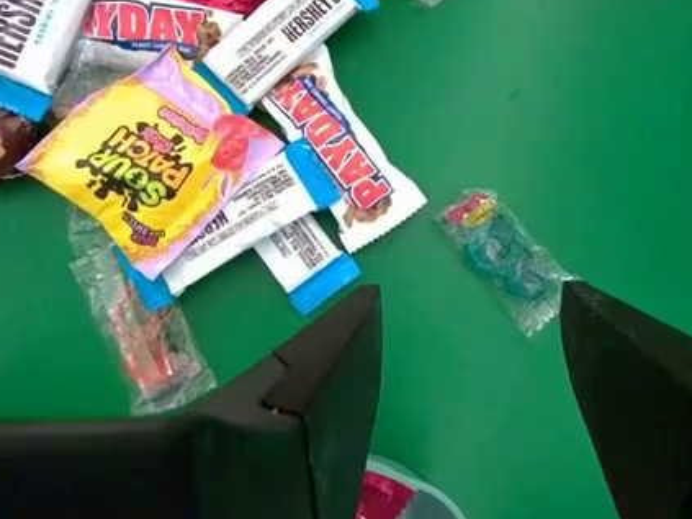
Query: Which direction, right or left, takes the gripper closer to the yellow packet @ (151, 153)?
(a) left
(b) right
Result: a
Query: Does the gripper overshoot the yellow packet with its fingertips when it advances 20 cm in its pointing direction?
(a) Yes
(b) No
Result: a
